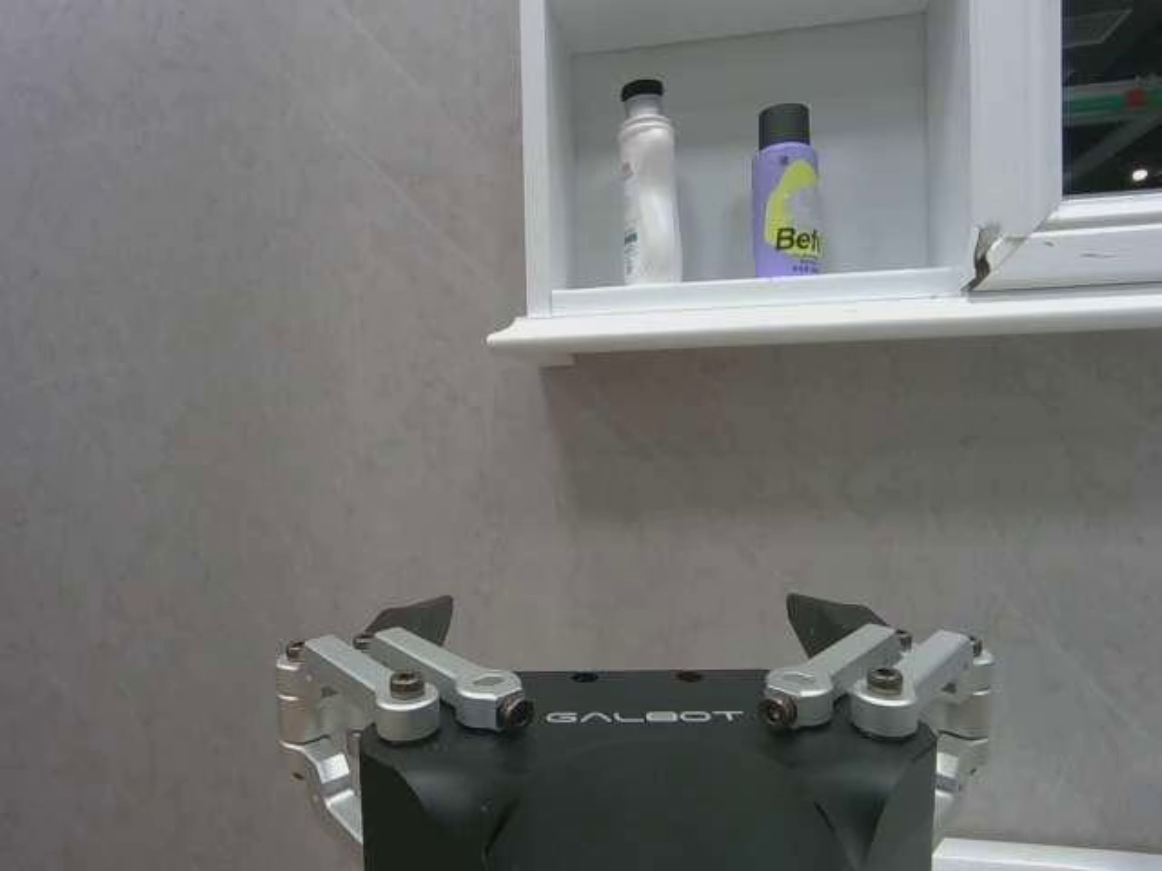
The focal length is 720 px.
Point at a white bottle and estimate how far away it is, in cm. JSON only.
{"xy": [650, 236], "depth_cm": 48.7}
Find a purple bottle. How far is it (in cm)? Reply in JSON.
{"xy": [785, 173], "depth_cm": 46.9}
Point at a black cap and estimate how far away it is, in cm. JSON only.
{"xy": [785, 122], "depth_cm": 47.1}
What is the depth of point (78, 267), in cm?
67.1
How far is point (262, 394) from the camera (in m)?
0.636
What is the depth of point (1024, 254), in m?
0.405
